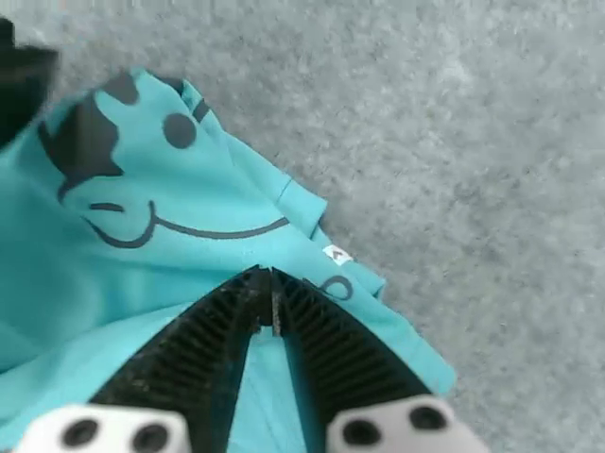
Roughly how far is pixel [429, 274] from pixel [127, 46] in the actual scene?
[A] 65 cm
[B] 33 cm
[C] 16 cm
[C] 16 cm
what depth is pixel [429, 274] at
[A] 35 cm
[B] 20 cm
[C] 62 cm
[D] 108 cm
[B] 20 cm
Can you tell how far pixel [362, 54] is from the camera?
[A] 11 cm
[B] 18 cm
[B] 18 cm
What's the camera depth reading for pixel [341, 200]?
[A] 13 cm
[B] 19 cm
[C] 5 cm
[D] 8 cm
[B] 19 cm
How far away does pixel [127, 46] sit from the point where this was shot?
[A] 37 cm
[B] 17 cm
[B] 17 cm
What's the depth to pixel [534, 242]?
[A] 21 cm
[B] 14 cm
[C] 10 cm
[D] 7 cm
[A] 21 cm
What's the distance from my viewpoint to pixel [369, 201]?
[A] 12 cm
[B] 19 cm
[B] 19 cm
